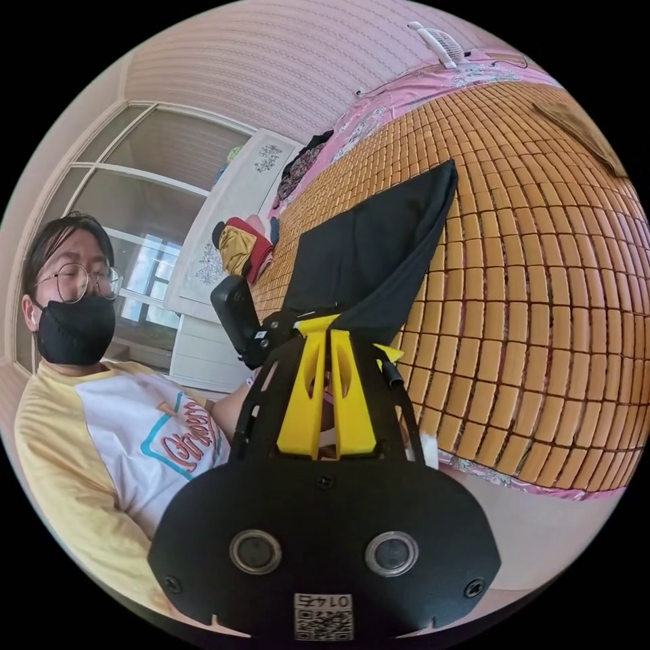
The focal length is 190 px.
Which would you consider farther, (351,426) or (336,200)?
(336,200)

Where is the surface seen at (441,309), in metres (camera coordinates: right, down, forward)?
(0.147, -0.030, 0.218)

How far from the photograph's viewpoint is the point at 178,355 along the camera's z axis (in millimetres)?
1345

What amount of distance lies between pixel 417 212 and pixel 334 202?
39.5 cm

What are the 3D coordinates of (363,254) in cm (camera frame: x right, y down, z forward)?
(7.4, -15.9, 36.5)

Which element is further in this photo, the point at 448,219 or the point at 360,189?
the point at 360,189

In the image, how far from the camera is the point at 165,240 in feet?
3.996

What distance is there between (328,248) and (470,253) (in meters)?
0.363

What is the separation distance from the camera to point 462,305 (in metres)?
0.196

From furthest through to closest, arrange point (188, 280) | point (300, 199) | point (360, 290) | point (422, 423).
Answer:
point (188, 280)
point (300, 199)
point (360, 290)
point (422, 423)

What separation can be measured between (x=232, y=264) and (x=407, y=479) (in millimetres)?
1154

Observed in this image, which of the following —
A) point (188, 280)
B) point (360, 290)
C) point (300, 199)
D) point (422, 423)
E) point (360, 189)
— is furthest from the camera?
point (188, 280)

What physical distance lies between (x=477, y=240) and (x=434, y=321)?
0.420ft

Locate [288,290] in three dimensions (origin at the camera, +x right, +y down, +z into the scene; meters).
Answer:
(-0.128, -0.140, 0.614)

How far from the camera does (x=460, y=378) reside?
180mm

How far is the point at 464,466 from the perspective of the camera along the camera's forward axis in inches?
6.34

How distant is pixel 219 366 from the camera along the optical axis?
1.532 meters

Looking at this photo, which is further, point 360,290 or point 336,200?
point 336,200

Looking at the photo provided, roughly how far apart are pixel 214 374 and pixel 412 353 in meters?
1.737

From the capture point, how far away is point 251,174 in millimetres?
1339

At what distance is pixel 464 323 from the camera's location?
0.622 feet

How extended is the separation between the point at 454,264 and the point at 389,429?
24.5 cm

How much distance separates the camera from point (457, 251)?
210 millimetres
